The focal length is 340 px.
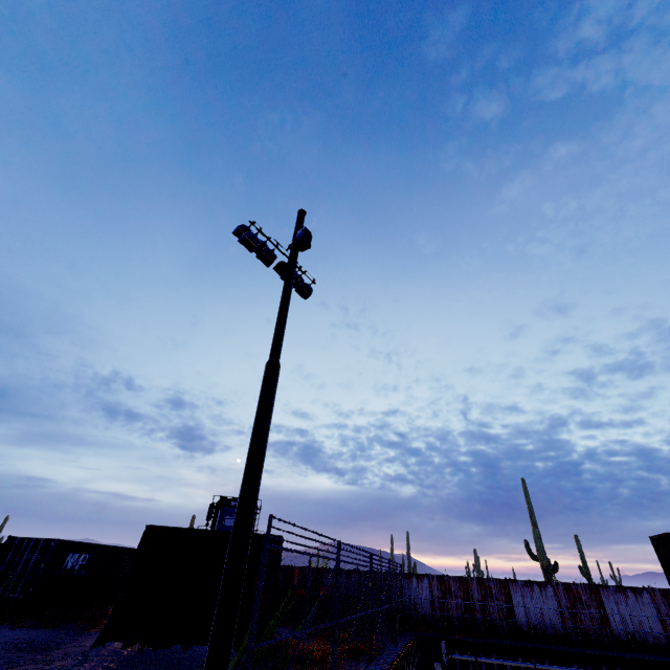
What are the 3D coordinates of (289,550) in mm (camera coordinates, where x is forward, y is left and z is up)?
(5586, 759, -3587)

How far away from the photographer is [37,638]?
392 inches

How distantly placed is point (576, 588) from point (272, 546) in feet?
63.8

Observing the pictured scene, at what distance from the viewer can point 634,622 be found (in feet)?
50.2

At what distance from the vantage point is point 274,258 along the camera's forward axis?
31.0ft

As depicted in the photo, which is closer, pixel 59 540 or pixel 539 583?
pixel 59 540

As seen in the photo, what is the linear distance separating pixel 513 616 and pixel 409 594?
16.4ft

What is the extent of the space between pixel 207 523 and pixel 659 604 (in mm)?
20578

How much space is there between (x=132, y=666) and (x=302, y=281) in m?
10.6

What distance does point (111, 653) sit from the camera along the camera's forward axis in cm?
855

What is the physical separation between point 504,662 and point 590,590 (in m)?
18.5

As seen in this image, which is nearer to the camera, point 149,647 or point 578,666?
point 149,647

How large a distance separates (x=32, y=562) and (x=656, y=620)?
88.2ft

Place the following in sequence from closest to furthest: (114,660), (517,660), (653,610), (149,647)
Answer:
(114,660), (149,647), (517,660), (653,610)

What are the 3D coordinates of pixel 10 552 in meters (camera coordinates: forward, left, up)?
(13.67, 13.22, -8.87)

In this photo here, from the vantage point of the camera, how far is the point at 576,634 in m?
15.6

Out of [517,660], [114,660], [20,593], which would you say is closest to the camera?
[114,660]

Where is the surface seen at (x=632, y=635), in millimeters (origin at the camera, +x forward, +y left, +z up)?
(15078, -13405, -13547)

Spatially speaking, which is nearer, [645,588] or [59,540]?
[59,540]

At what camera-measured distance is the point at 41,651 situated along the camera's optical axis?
29.7ft

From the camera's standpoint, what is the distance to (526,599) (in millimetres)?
16703

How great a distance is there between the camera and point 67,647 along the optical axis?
30.6 ft

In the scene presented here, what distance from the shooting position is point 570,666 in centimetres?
1353
